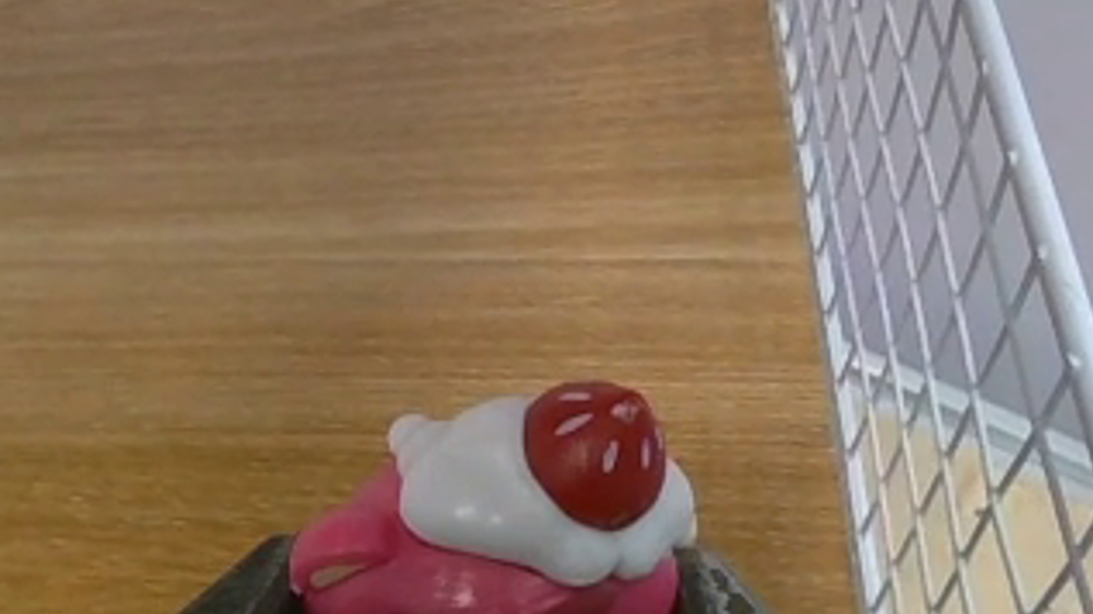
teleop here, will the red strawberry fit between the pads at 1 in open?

yes

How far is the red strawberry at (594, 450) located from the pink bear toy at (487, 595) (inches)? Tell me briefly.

0.6 in

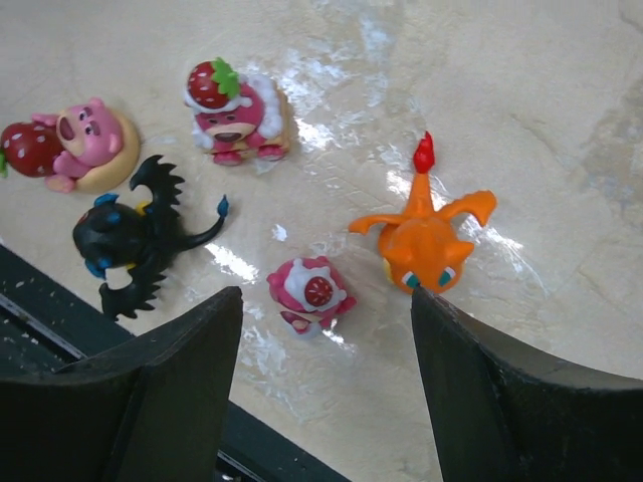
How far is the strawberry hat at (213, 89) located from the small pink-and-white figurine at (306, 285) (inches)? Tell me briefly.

3.9 in

